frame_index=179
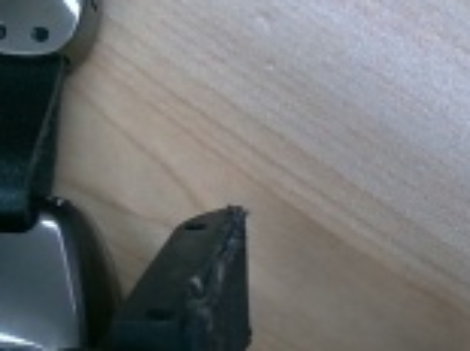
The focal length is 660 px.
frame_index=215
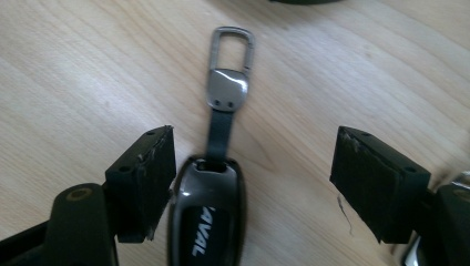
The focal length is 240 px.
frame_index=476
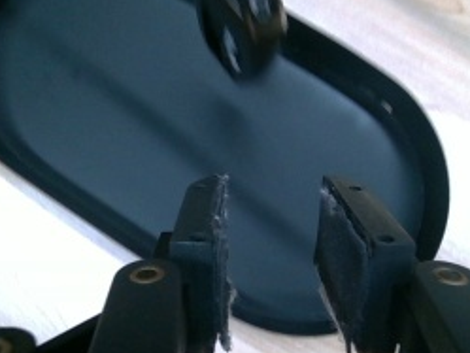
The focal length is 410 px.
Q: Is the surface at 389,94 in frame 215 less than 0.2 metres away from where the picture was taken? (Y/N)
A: Y
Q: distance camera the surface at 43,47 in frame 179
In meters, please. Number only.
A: 0.117
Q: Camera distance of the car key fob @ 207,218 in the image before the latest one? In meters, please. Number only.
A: 0.117
